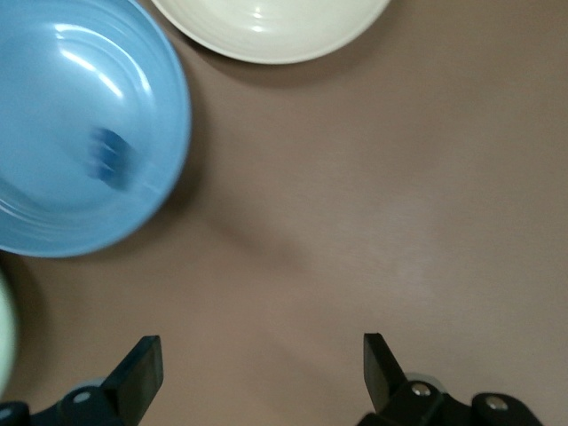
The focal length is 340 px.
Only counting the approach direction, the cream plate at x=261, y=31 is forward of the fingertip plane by 0.11 m.
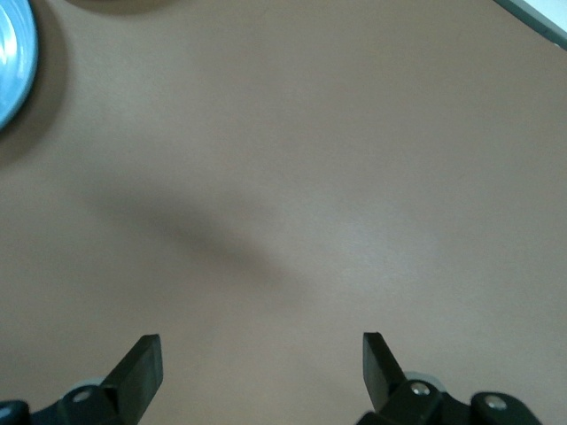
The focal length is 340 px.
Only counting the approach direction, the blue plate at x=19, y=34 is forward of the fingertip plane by 0.15 m.
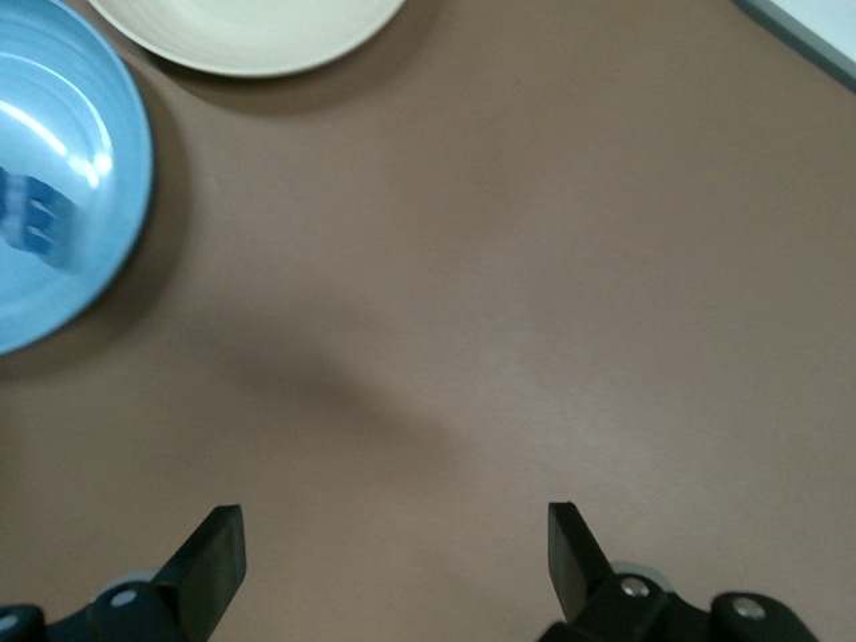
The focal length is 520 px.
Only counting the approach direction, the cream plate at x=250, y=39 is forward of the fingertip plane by 0.15 m.
